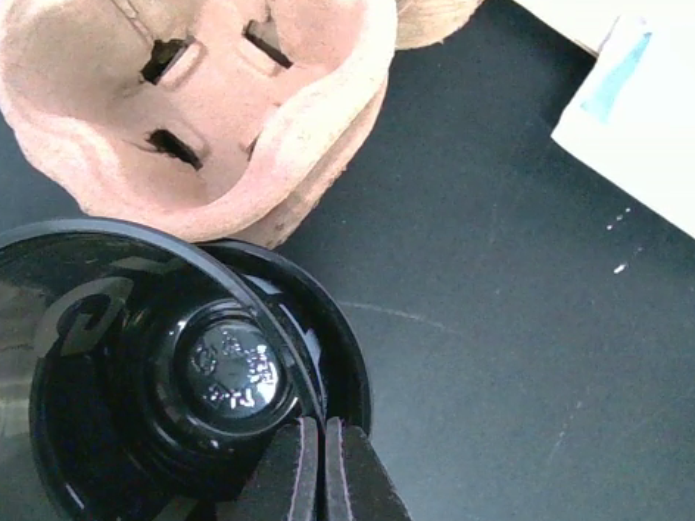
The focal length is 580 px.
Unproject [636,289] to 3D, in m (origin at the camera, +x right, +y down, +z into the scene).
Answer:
(0.139, 0.014, 0.283)

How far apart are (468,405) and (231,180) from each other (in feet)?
0.51

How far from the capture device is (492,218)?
0.903ft

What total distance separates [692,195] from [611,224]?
1.65 inches

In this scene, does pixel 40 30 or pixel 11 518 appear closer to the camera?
pixel 11 518

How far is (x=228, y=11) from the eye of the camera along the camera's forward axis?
19.3cm

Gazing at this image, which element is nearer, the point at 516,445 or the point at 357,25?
the point at 357,25

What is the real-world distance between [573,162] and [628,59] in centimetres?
5.5

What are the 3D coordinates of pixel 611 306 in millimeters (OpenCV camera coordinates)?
(126, 22, 281)

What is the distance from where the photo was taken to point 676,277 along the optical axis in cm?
28.6

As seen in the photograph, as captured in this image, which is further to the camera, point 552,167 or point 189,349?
point 552,167

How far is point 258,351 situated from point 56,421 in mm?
54

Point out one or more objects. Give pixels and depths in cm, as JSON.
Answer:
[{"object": "loose black lid", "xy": [96, 401], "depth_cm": 14.5}]

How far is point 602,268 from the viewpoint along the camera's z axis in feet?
0.92

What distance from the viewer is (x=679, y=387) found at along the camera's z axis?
0.28m

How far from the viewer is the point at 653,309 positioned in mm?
284

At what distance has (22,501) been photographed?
120mm

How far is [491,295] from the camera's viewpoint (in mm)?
274
